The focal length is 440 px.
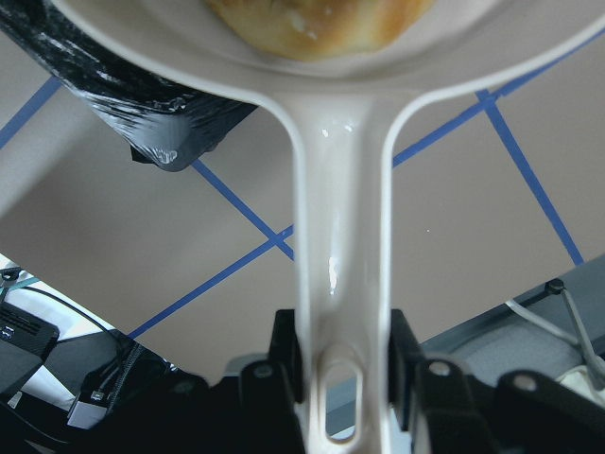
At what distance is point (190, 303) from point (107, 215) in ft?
0.44

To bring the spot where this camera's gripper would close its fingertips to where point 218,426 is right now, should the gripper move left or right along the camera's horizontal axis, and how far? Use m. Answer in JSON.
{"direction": "left", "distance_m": 0.032}

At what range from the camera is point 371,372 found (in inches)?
5.69

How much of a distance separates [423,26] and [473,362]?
40.52 inches

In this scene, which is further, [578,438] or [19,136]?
[19,136]

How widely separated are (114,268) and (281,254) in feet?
0.58

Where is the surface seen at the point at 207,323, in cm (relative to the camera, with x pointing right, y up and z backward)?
(-12.1, -11.5, -52.0)

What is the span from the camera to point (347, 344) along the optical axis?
0.487 feet

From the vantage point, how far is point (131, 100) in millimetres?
267

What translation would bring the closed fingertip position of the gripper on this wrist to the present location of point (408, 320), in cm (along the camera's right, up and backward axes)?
(10.4, -7.1, -35.7)

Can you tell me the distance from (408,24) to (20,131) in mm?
354

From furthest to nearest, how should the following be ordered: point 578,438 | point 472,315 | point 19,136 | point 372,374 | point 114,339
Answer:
point 114,339, point 472,315, point 19,136, point 372,374, point 578,438

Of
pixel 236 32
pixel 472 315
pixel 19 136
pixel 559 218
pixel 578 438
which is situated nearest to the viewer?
pixel 578 438

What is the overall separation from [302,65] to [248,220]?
26.5 cm

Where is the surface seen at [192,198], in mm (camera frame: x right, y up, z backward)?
(-113, 27, -423)

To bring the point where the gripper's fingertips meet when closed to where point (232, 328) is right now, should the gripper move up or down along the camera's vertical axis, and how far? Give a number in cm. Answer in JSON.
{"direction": "down", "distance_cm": 8.3}

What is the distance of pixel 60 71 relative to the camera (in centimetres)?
25.7

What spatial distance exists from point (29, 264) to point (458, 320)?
0.48 meters

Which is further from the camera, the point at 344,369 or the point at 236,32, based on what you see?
the point at 236,32

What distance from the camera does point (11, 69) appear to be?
353 millimetres

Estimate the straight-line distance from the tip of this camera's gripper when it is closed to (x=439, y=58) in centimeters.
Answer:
12.1

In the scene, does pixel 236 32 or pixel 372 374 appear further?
pixel 236 32

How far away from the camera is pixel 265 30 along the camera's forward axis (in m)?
0.18

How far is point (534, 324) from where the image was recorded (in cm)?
102.8

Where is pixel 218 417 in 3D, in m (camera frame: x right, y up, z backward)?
(-0.020, -0.042, -0.097)

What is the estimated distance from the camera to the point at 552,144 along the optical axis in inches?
15.68

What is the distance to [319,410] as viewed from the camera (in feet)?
0.48
